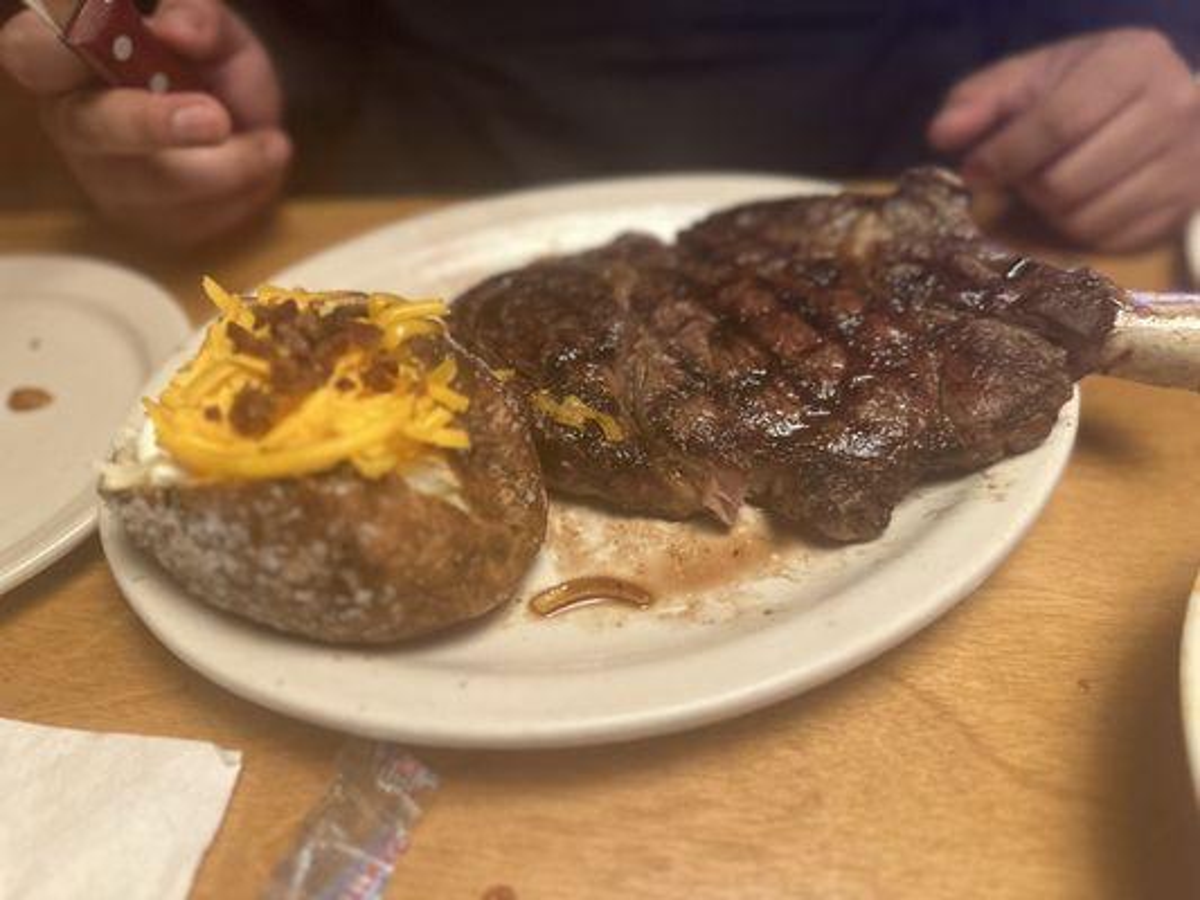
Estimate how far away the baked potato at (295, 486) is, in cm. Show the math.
Edge pixels: (98, 483), (543, 483)
Actual size: about 13.1 cm
Apparent size = 543 - 98 = 445 px
Focal length: about 980 px
Distance = focal length * actual size / apparent size = 980 * 13.1 / 445 = 28.8 cm
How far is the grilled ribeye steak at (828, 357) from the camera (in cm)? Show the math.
Edge pixels: (535, 440), (1118, 294)
Actual size: about 21.5 cm
Apparent size = sqrt((1118 - 535)^2 + (440 - 294)^2) = 601 px
Distance = focal length * actual size / apparent size = 980 * 21.5 / 601 = 35.1 cm
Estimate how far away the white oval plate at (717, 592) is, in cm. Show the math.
Edge pixels: (97, 525), (1080, 402)
Actual size: about 30.4 cm
Apparent size = sqrt((1080 - 97)^2 + (525 - 402)^2) = 991 px
Distance = focal length * actual size / apparent size = 980 * 30.4 / 991 = 30.1 cm
